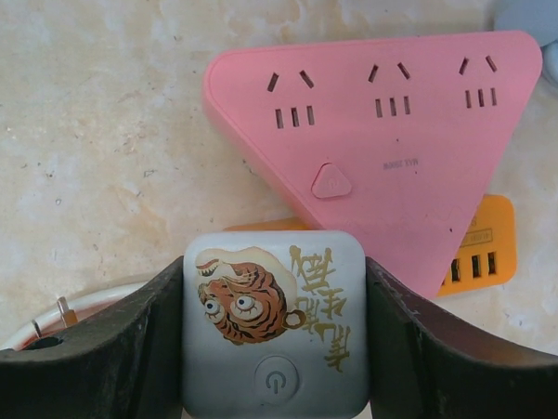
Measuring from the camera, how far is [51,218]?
8.03 inches

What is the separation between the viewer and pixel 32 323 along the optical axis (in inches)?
7.83

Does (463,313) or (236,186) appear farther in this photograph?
(463,313)

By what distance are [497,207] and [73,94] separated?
0.717 feet

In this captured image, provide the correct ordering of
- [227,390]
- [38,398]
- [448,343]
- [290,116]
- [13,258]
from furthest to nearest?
[13,258], [290,116], [227,390], [448,343], [38,398]

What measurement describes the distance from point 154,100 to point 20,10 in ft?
0.234

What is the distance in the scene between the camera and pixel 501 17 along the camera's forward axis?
0.693 ft

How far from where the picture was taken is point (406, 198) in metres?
0.167

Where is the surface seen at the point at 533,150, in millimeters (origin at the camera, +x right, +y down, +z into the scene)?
(157, -37, 242)

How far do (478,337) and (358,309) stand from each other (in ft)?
0.136

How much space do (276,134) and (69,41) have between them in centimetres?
11.8

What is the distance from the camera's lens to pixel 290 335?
0.116 meters

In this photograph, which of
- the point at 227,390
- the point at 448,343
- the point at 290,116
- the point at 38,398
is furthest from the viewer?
the point at 290,116

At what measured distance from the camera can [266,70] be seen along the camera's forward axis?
157 mm

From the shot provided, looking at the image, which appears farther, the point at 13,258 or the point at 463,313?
the point at 463,313

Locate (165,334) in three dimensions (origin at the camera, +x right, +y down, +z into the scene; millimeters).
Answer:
(-31, 34, 109)

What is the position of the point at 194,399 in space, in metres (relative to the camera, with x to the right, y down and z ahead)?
(-0.024, 0.053, 0.112)

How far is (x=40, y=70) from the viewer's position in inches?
7.68

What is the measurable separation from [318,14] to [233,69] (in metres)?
0.084

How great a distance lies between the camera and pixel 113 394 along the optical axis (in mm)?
77

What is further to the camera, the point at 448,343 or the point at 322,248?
the point at 322,248

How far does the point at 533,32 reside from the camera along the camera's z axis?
211 millimetres

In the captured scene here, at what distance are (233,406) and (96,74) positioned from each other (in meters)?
0.168
